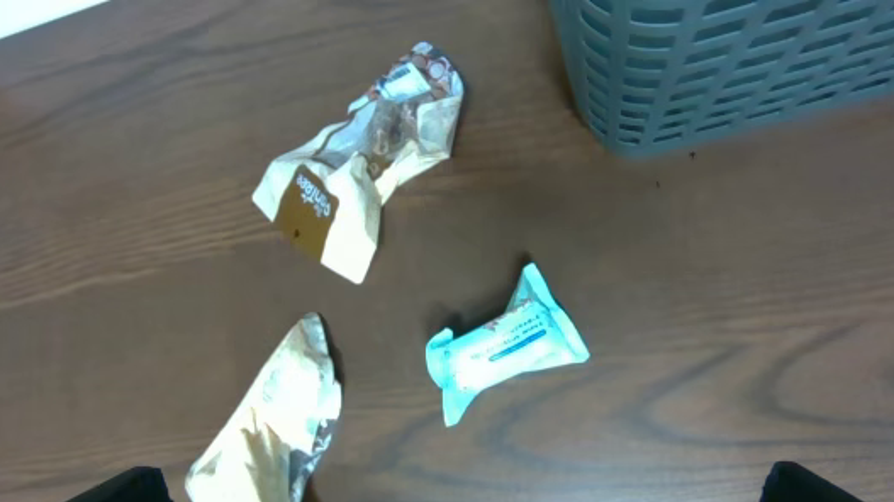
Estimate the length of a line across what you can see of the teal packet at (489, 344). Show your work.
True span ≈ 11.4 cm
Endpoints: (430, 374), (560, 310)
Span in pixels = √((560 − 430)² + (374 − 310)²) = 145 px
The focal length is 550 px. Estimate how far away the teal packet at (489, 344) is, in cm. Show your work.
Depth = focal length × true span / span in pixels = 550 × 11.4 / 145 = 43.2 cm
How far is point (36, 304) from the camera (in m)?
0.57
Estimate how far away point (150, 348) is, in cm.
53.2
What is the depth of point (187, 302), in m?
0.53
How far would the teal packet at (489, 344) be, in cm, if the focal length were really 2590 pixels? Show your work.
Depth = focal length × true span / span in pixels = 2590 × 11.4 / 145 = 203.6 cm
